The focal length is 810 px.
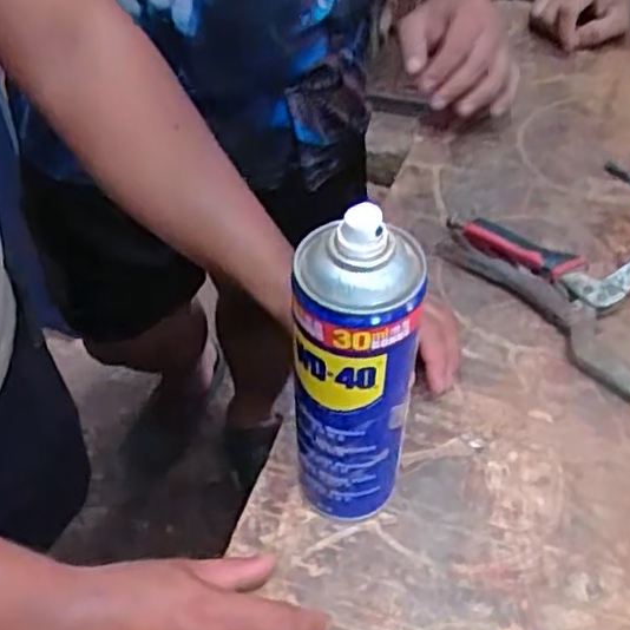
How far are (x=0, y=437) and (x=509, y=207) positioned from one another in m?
0.490

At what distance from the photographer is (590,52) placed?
2.848ft

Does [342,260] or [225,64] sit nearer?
[342,260]

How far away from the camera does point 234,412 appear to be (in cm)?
149.3

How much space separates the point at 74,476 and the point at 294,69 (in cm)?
44.2

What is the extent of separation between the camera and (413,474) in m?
0.526

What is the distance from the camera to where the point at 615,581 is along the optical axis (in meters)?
0.480

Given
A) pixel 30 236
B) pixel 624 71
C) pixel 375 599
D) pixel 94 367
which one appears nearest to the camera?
pixel 375 599

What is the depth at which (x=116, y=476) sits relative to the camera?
150.1 cm

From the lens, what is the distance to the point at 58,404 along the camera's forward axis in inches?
28.66

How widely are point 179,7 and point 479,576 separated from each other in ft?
1.605

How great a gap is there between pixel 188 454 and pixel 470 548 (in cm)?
107.2

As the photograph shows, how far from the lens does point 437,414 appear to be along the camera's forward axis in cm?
56.2

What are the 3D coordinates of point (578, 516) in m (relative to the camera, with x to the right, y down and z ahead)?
(0.170, 0.130, 0.514)

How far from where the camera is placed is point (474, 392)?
57.4 cm

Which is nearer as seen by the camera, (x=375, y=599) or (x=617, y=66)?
(x=375, y=599)

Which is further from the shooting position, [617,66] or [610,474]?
[617,66]

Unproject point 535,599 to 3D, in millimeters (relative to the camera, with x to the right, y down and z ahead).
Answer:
(132, 171, 475)

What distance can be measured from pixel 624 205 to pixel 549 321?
16.2cm

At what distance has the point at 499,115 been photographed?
75.9 centimetres

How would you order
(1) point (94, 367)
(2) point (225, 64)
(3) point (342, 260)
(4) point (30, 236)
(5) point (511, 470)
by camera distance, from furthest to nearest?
(1) point (94, 367) → (4) point (30, 236) → (2) point (225, 64) → (5) point (511, 470) → (3) point (342, 260)

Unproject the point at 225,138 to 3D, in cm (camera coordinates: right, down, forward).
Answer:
(-8.7, -17.1, 80.9)

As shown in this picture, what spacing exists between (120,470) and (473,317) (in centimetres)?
104.8
